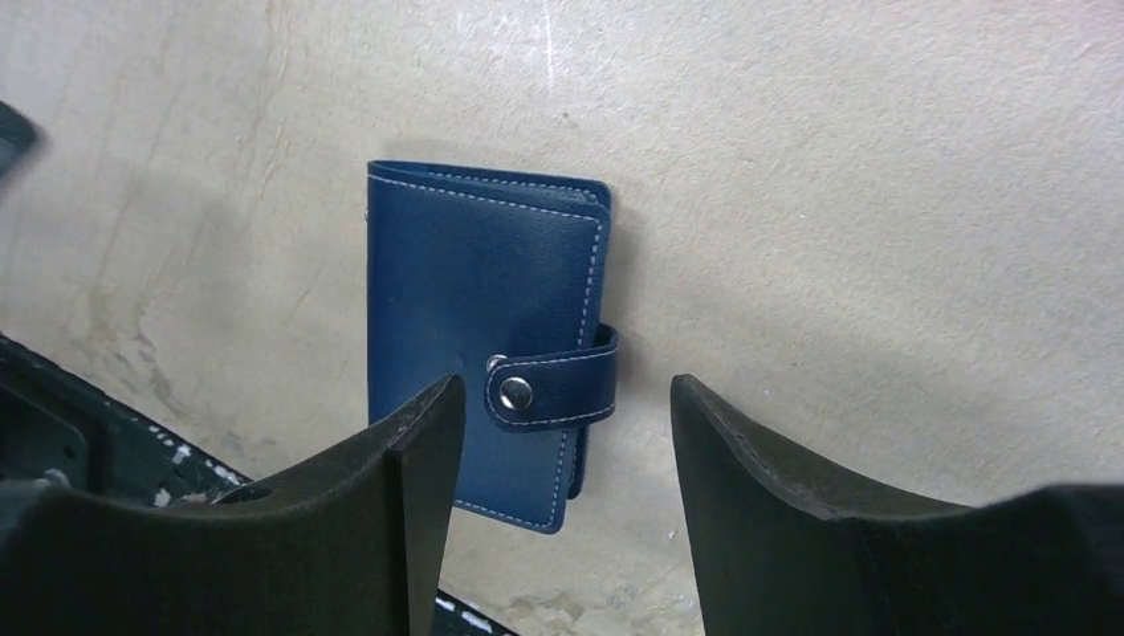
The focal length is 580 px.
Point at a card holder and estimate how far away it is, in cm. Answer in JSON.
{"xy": [485, 237], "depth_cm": 15.9}
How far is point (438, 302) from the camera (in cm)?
16.9
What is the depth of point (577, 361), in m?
0.158
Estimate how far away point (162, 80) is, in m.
0.196
